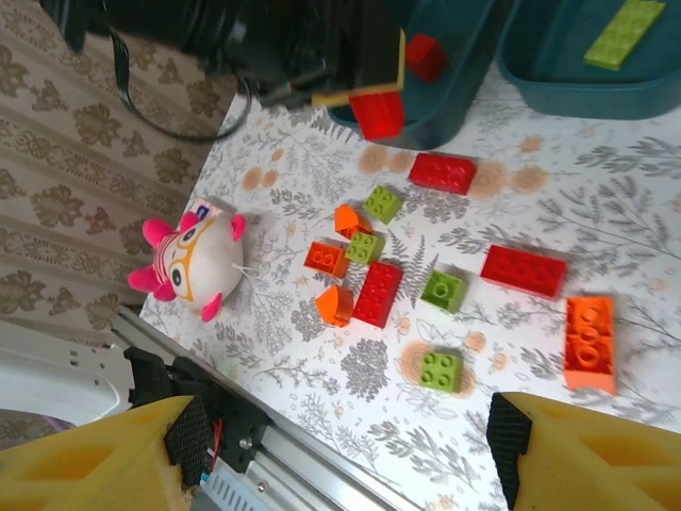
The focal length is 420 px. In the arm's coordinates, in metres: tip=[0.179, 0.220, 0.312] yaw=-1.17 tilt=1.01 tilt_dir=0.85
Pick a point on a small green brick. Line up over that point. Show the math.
Small green brick: at (384, 204)
Going straight down, the gripper lands at: (563, 431)
Error right in the picture ≈ -0.127 m
Error up in the picture ≈ 0.233 m
Picture right, in the arm's axes = (cos(yaw), sin(yaw)) = (cos(-1.17), sin(-1.17)) = (0.390, -0.921)
Picture up, in the arm's axes = (-sin(yaw), cos(yaw)) = (0.921, 0.390)
Move = error right * picture right + error up * picture up = -0.127 * (0.390, -0.921) + 0.233 * (0.921, 0.390) = (0.165, 0.208) m
New position = tip + move = (0.179, 0.220) + (0.165, 0.208) = (0.344, 0.428) m
Length of the move = sqrt(0.165^2 + 0.208^2) = 0.265 m
Lined up before the move (within 0.02 m)? 0.265 >= 0.02, so no
